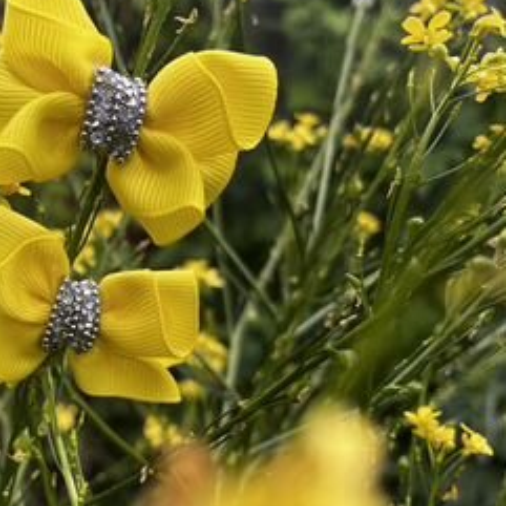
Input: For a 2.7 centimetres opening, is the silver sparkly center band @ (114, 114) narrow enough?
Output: yes
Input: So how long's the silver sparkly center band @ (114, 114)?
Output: 1.8 centimetres
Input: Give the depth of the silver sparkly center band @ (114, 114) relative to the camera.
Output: 39.1 centimetres
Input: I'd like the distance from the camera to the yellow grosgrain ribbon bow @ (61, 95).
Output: 38.7 centimetres
